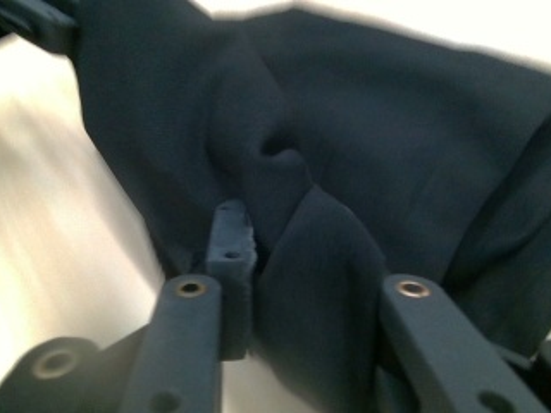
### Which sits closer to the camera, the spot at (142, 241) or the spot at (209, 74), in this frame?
spot at (209, 74)

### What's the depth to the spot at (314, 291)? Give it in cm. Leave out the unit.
8.5

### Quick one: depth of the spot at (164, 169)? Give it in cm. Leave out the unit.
15.2

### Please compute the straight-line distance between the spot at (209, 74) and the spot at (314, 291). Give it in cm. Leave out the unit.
11.1

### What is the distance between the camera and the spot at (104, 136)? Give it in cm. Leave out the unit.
18.2

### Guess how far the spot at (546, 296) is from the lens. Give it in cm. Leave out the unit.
16.0

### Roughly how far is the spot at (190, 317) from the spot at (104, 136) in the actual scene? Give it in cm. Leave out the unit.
15.0

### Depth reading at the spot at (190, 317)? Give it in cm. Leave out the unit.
6.1

